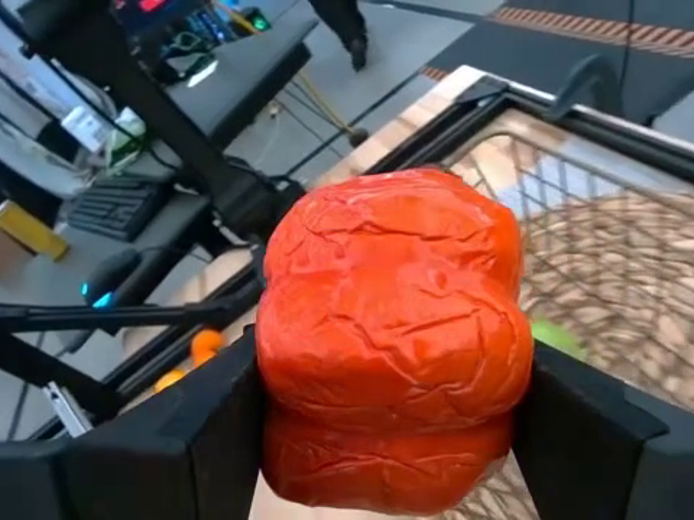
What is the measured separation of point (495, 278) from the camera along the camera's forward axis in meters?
0.085

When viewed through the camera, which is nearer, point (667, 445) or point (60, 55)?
point (667, 445)

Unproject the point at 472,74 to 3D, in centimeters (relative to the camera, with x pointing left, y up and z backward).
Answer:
(-20.0, 29.7, -75.1)

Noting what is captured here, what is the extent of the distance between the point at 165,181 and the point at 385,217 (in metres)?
0.897

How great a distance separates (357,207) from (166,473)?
5.6cm

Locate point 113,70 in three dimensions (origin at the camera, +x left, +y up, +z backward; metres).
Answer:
(0.234, 0.190, -0.464)

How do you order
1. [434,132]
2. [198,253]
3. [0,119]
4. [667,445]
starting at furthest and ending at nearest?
[0,119]
[198,253]
[434,132]
[667,445]

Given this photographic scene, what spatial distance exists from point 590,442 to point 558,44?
8.241 ft

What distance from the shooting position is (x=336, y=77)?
3.366 m

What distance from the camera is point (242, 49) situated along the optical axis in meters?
1.088

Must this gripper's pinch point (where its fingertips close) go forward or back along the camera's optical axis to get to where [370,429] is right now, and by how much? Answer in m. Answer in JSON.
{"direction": "back", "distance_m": 0.031}

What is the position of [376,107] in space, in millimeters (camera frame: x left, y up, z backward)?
(-173, 887, -2730)

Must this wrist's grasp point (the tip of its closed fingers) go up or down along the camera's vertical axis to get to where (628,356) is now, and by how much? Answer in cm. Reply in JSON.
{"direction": "down", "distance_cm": 5.4}

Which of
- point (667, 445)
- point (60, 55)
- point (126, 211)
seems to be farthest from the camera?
point (126, 211)

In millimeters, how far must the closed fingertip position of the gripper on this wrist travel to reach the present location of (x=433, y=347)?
37

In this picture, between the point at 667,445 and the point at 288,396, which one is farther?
the point at 288,396

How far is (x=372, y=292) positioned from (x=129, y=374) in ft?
2.418

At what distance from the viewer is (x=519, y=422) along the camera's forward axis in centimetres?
9.0

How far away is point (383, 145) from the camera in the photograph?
0.760 meters

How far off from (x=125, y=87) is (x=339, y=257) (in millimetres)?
485

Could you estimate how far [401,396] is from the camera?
7.4 centimetres

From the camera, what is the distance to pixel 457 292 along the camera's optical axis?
7.8cm

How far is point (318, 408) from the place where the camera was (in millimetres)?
77

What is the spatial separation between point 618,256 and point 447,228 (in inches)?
15.65

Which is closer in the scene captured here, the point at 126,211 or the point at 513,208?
the point at 513,208

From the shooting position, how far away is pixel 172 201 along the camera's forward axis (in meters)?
0.930

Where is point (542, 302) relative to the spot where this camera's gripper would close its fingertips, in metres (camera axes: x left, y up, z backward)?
(-0.169, -0.020, -0.318)
